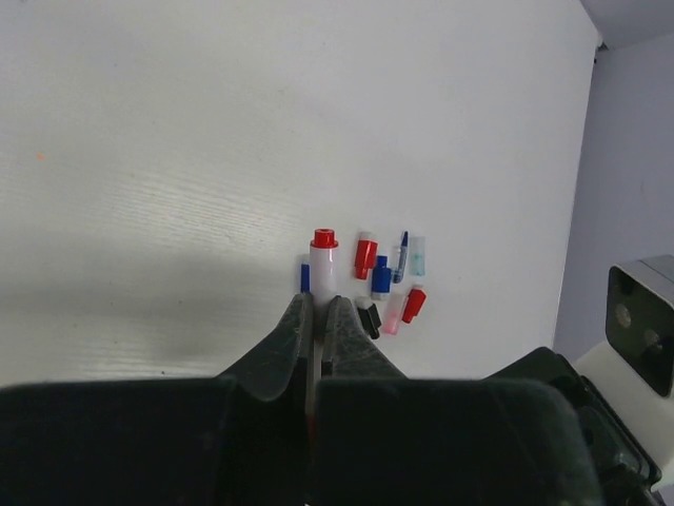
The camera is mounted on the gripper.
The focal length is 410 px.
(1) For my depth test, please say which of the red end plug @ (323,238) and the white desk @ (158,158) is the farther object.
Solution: Looking at the red end plug @ (323,238) and the white desk @ (158,158), the one further back is the white desk.
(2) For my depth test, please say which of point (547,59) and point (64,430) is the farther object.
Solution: Looking at point (547,59) and point (64,430), the one further back is point (547,59).
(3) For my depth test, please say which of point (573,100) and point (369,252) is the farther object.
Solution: Looking at point (573,100) and point (369,252), the one further back is point (573,100).
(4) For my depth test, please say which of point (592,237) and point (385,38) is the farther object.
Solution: Looking at point (592,237) and point (385,38), the one further back is point (592,237).
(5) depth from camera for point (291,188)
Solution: The scene depth at point (291,188) is 308mm.
